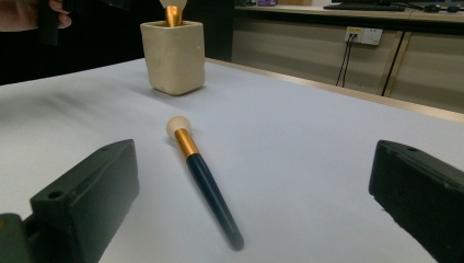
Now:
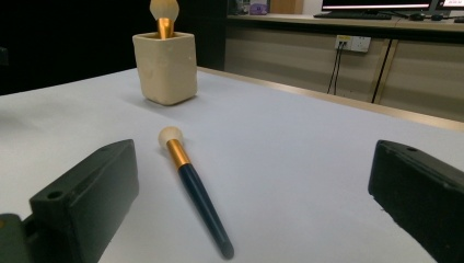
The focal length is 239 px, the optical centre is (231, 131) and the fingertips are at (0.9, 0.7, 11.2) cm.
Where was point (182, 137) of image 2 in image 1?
[190, 127]
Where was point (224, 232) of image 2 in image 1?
[234, 223]
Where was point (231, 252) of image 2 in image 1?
[241, 243]
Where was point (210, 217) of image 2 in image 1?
[219, 207]
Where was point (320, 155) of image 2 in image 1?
[328, 147]
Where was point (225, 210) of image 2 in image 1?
[234, 201]
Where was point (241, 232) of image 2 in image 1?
[250, 224]
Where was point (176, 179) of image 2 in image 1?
[185, 169]
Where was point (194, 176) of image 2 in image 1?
[203, 166]
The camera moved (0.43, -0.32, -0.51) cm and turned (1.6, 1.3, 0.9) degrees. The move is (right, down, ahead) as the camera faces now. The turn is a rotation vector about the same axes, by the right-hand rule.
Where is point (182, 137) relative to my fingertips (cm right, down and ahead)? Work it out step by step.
In image 1: (190, 127)
Lens distortion: small
Without the rotation = (190, 127) rotated by (-1.6, -1.3, -0.9) degrees = (184, 134)
Shift in y = 134 − 137 = -3 px, too small to triangulate
Depth ≈ 28.7 cm
Right of the camera = (x − centre x) × depth / focal length = (182 − 231) × 28.7 / 239 = -5.9 cm
Down from the camera = (y − centre y) × depth / focal length = (137 − 131) × 28.7 / 239 = 0.7 cm
From the fingertips = (right, down, depth) − fingertips = (-5.9, 0.7, 28.7) − (0.9, 0.7, 11.2) = (-6.8, 0.0, 17.5) cm
Would closing now pinch that exact spot? no
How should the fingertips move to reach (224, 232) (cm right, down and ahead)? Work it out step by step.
In image 1: (234, 223)
Lens distortion: small
Without the rotation = (234, 223) rotated by (-1.6, -1.3, -0.9) degrees = (230, 231)
Shift in x = 230 − 224 = 6 px, too small to triangulate
Depth ≈ 17.4 cm
Right of the camera = (x − centre x) × depth / focal length = (224 − 231) × 17.4 / 239 = -0.5 cm
Down from the camera = (y − centre y) × depth / focal length = (232 − 131) × 17.4 / 239 = 7.4 cm
From the fingertips = (right, down, depth) − fingertips = (-0.5, 7.4, 17.4) − (0.9, 0.7, 11.2) = (-1.4, 6.7, 6.2) cm
Would closing now pinch that exact spot? no
